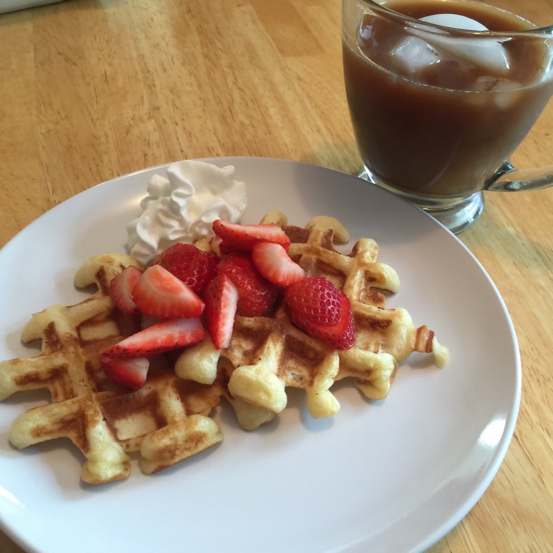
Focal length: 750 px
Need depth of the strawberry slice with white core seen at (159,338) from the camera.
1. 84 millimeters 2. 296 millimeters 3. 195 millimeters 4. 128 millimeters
2.
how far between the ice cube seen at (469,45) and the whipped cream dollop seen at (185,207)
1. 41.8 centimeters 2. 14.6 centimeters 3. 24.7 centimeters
2.
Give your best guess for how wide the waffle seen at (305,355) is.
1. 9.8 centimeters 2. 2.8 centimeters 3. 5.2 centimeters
1.
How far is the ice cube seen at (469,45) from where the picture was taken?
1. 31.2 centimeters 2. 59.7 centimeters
1.
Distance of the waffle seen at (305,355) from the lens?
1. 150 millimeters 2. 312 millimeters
2.
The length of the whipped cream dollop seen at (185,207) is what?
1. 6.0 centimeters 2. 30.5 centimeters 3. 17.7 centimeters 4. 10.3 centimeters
1.
